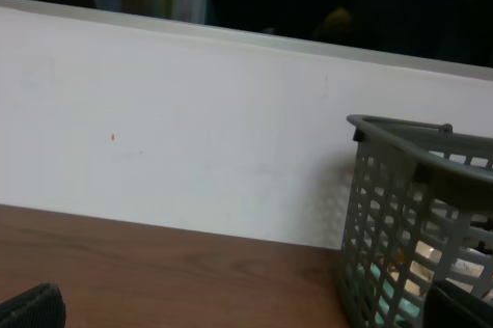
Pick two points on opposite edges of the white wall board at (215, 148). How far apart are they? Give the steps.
Physical size ≈ 35.2 cm
Endpoints: (204, 230), (230, 43)
Size in pixels = √((230 − 204)² + (230 − 43)²) = 189 px
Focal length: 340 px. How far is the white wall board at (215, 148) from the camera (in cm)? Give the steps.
Distance = focal length × physical size / size in pixels = 340 × 35.2 / 189 = 63.3 cm
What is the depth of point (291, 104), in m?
0.59
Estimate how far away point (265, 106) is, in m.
0.59
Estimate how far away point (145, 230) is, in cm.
65.1
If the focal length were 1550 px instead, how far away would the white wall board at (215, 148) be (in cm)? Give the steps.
Distance = focal length × physical size / size in pixels = 1550 × 35.2 / 189 = 288.7 cm
